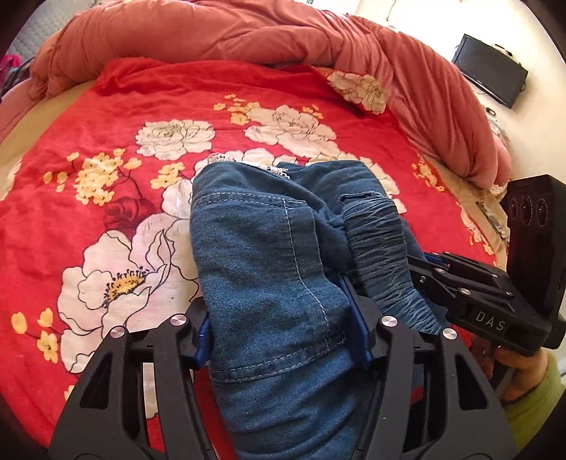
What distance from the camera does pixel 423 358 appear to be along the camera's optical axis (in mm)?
59

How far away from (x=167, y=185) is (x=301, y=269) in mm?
157

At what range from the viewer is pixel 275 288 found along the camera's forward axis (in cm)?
9.7

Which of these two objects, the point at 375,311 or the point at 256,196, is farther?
the point at 256,196

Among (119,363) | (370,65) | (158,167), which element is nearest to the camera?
(119,363)

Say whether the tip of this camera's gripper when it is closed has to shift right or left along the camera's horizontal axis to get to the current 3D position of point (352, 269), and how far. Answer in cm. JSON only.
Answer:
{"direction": "right", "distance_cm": 4.0}

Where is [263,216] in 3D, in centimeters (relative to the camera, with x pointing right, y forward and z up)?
(-1.0, 10.9, 0.5)

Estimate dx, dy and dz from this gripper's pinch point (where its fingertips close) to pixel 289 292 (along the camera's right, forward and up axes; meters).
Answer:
(0.004, -0.033, 0.004)

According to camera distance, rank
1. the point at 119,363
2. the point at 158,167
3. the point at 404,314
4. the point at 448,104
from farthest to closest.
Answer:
the point at 448,104, the point at 158,167, the point at 404,314, the point at 119,363

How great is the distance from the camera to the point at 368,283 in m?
0.112

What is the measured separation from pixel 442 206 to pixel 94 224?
490 mm

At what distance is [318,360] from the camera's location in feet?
0.275

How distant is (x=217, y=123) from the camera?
28.4 cm

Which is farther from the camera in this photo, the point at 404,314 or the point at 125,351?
the point at 404,314

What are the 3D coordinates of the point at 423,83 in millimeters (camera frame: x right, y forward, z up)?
(398, 419, 403)

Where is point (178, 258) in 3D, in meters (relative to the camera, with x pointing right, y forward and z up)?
(-0.074, 0.142, -0.023)

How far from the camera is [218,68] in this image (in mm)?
368

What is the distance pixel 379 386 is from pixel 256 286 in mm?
66

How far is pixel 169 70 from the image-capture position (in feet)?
1.060

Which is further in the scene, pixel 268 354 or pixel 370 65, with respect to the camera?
pixel 370 65

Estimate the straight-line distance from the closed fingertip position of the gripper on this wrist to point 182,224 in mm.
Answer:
93

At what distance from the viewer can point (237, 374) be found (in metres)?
0.074

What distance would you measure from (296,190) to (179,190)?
0.374ft

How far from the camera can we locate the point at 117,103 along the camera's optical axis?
265 mm

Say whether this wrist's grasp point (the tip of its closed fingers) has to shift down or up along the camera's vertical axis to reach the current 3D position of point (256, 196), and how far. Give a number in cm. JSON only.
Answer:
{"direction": "up", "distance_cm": 5.1}

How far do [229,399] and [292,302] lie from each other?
5.4cm

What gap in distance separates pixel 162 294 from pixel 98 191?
0.139 meters
